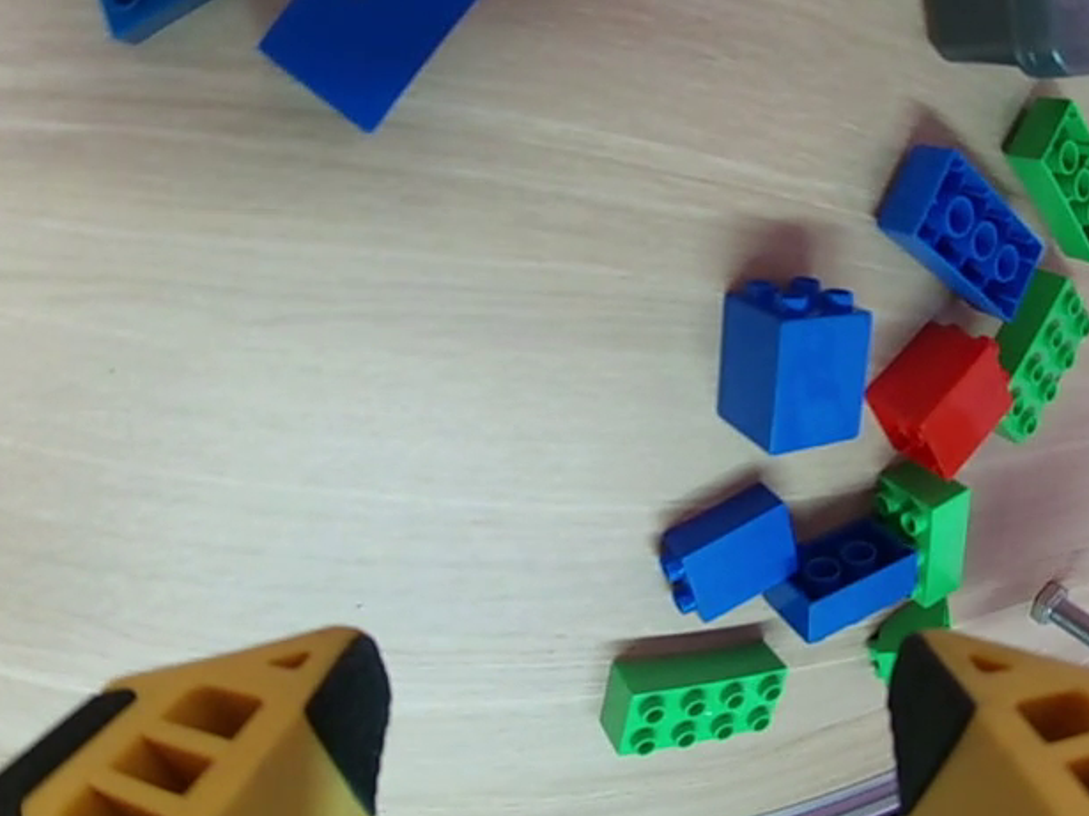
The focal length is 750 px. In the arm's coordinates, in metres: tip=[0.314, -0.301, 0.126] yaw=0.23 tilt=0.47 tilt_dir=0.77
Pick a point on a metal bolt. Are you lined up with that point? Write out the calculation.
Metal bolt: at (1070, 618)
Going straight down, the gripper lands at: (462, 393)
Offset right in the image ~ 0.299 m
Offset up in the image ~ -0.173 m
Image right, in the arm's axes = (cos(yaw), sin(yaw)) = (cos(0.23), sin(0.23)) = (0.974, 0.228)
Image up, in the arm's axes = (-sin(yaw), cos(yaw)) = (-0.228, 0.974)
Move = offset right * image right + offset up * image up = 0.299 * (0.974, 0.228) + (-0.173) * (-0.228, 0.974) = (0.331, -0.100) m
Goal = tip + move = (0.314, -0.301) + (0.331, -0.100) = (0.645, -0.401) m
Length of the move = sqrt(0.331**2 + (-0.100)**2) = 0.346 m
Lined up (within 0.02 m)? 0.346 >= 0.02, so no
